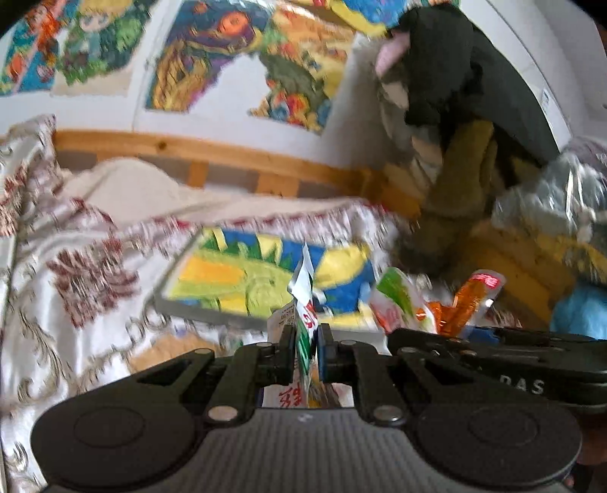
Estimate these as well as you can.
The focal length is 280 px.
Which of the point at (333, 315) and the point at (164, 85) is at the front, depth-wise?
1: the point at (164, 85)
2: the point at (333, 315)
2
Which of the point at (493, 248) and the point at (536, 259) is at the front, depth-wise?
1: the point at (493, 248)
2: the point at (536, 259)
2
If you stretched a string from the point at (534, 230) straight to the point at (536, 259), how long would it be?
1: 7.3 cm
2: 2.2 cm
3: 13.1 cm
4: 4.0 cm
3
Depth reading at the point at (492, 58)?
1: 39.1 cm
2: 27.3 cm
1
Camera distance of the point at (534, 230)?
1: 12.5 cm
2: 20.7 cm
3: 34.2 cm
3
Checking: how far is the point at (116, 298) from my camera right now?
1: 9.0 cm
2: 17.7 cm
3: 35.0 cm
3
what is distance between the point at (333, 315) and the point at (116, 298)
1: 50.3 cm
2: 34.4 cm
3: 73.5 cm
2
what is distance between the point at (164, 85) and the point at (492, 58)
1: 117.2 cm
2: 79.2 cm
2
